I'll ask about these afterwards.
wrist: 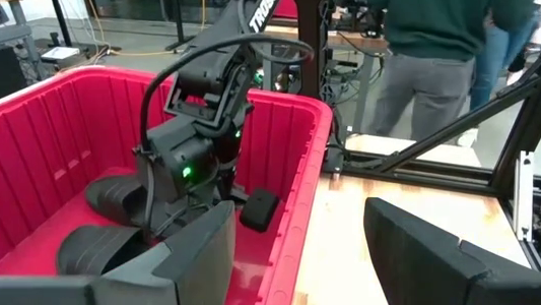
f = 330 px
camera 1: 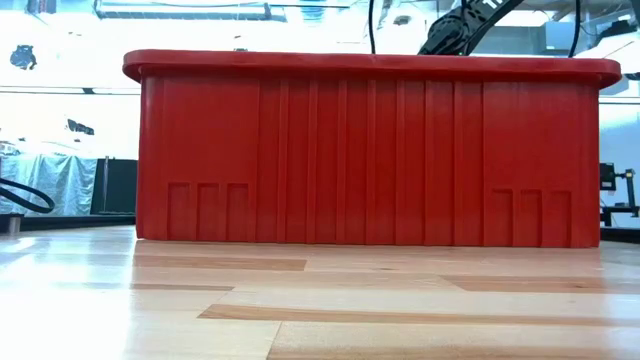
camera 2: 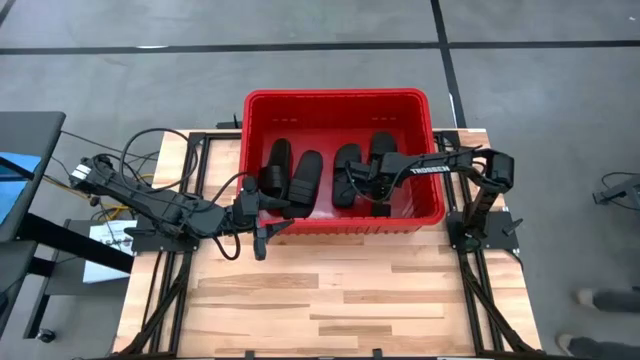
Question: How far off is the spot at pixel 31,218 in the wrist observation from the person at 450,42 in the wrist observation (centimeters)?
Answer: 127.4 cm

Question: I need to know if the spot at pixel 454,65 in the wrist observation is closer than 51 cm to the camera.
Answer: no

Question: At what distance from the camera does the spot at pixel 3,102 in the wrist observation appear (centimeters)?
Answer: 43.2 cm

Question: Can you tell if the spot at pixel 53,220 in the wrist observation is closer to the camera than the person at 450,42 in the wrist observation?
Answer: yes

